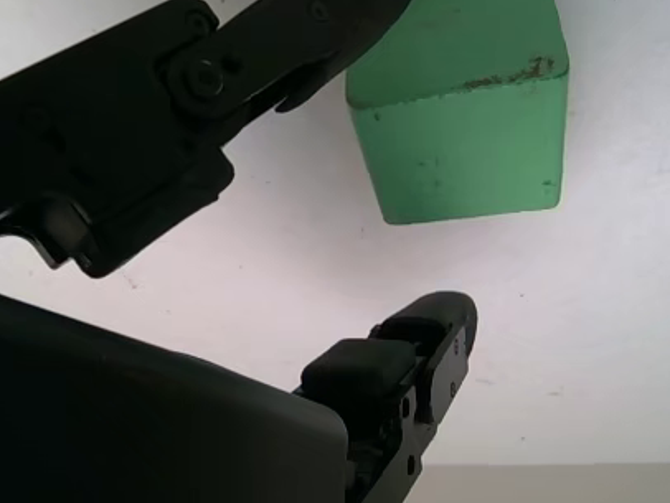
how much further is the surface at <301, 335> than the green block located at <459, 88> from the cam 23 cm.
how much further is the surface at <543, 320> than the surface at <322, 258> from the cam 5 cm.
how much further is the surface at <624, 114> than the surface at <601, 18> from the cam 3 cm.
